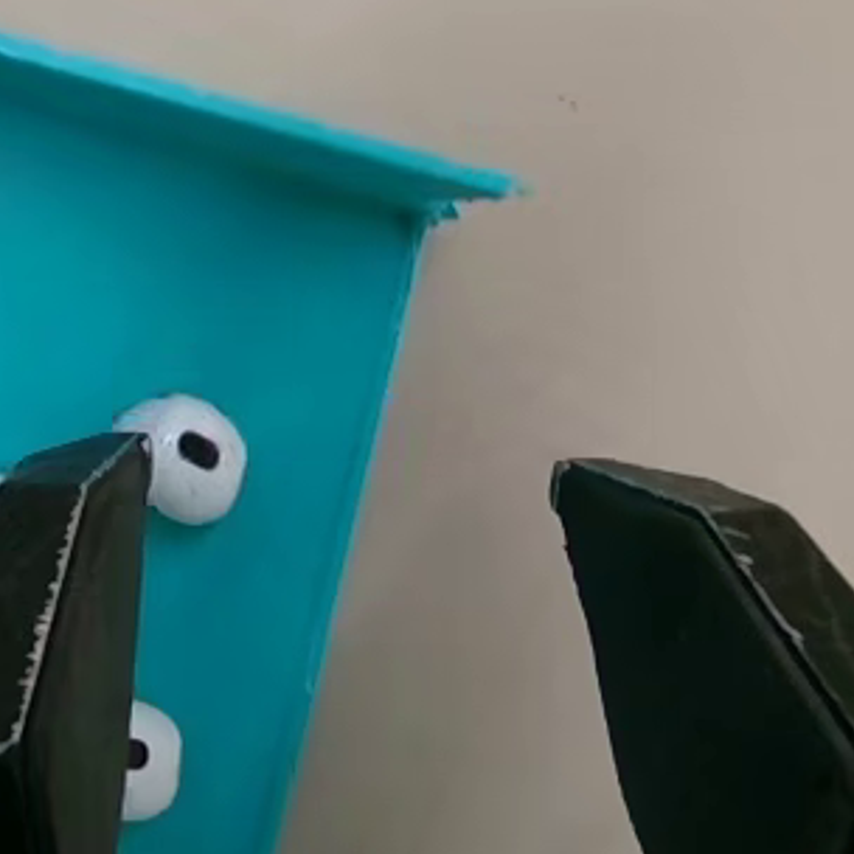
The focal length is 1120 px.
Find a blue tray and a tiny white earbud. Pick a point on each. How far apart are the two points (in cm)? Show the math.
Blue tray: at (32, 240), depth ≈ 14.6 cm
Tiny white earbud: at (195, 445), depth ≈ 14.5 cm
Gap across the image ≈ 3.4 cm
Depth gap = 14.6 - 14.5 = 0.1 cm
Distance = sqrt(gap across the image^2 + depth gap^2) = sqrt(3.4^2 + 0.1^2) = 3.4 cm
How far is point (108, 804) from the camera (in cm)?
7.7
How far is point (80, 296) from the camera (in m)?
0.15
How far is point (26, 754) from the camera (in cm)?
6.1
